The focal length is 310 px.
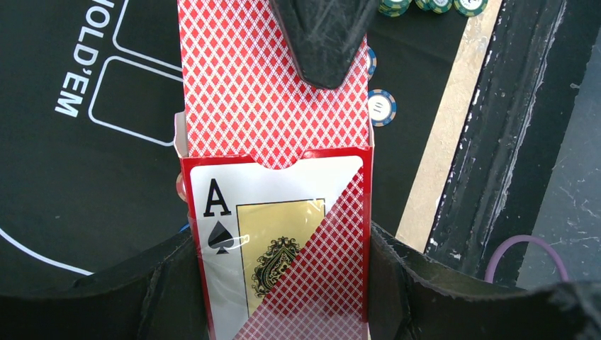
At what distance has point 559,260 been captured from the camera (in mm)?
342

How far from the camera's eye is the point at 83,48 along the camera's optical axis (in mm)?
307

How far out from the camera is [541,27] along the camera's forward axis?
33.8 cm

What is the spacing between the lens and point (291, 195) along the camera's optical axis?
0.106 meters

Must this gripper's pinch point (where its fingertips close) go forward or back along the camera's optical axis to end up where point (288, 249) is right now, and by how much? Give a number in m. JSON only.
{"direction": "back", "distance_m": 0.039}

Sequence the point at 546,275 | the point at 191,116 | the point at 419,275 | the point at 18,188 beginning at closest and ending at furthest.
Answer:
the point at 419,275 → the point at 191,116 → the point at 18,188 → the point at 546,275

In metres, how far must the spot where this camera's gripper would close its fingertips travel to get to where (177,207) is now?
0.211

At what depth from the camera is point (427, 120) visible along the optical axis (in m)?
0.335

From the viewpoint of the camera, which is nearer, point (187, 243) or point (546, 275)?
point (187, 243)

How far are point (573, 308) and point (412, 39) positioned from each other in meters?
0.348

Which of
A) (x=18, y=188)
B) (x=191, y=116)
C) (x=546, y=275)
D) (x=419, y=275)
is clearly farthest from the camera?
(x=546, y=275)

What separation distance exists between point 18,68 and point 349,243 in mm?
382

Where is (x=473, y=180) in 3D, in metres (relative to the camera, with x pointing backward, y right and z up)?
(-0.338, 0.188, -0.008)

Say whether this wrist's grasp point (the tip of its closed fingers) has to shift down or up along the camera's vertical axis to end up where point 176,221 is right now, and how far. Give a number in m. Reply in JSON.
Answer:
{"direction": "down", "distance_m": 0.027}

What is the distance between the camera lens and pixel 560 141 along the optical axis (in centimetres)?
34.0

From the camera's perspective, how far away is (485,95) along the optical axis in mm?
337

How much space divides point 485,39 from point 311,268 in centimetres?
35.3

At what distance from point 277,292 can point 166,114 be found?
0.865 feet

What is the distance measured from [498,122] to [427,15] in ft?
0.472

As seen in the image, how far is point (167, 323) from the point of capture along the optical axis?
0.088 metres

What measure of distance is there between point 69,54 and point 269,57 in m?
0.315

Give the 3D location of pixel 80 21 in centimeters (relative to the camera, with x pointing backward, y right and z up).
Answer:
(-30.6, -22.9, 15.4)

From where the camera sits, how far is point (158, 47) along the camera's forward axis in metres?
0.312

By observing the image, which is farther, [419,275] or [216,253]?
[216,253]

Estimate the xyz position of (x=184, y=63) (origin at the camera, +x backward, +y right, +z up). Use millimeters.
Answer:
(-101, -40, 37)

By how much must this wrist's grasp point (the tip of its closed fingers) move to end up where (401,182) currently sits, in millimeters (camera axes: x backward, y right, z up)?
(-186, 114, 14)

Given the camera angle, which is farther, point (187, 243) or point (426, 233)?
point (426, 233)
